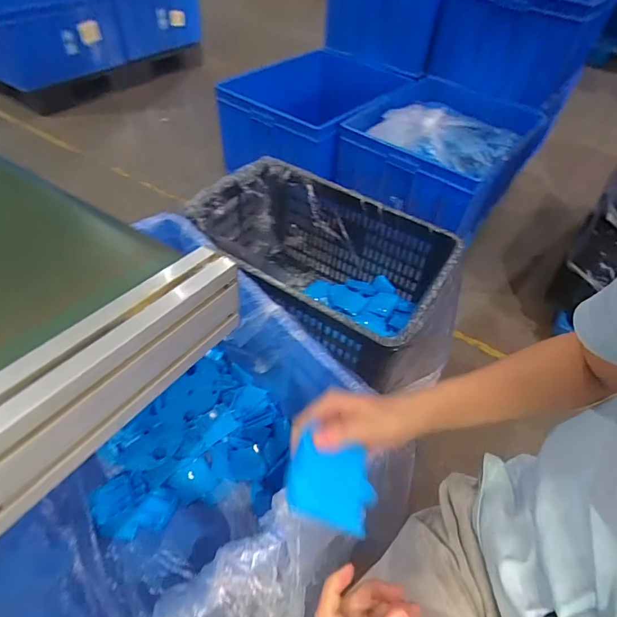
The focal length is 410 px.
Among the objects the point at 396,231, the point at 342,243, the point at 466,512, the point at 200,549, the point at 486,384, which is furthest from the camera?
the point at 342,243

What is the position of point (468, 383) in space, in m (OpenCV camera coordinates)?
(0.151, 0.071, 0.382)

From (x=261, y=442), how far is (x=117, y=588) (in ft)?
1.034

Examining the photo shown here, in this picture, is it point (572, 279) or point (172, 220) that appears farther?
point (572, 279)

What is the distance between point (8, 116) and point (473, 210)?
2.420m

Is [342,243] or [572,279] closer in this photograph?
[342,243]

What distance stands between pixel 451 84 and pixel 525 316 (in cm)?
105.8

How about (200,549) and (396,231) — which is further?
(396,231)

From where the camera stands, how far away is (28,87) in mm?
2127

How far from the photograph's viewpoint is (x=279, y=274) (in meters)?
1.140

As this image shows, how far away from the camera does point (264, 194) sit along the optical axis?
3.334ft

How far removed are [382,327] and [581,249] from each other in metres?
0.752

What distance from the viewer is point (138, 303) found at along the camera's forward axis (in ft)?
1.043

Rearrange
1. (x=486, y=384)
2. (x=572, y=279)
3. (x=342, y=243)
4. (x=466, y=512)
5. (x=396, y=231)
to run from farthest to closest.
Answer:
(x=572, y=279), (x=342, y=243), (x=396, y=231), (x=466, y=512), (x=486, y=384)

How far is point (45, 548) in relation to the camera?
639 mm

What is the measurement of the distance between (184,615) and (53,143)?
203.6 cm

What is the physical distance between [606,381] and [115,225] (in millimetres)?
497

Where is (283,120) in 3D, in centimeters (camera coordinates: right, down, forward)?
(-8.8, -65.9, 141.1)

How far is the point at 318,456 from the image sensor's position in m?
0.314

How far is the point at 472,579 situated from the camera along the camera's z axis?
0.381 metres

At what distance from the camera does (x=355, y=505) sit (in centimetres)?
31.2

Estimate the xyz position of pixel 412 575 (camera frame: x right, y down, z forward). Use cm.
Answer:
(10.0, 25.5, 39.2)

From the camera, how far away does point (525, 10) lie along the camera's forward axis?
149.0 centimetres
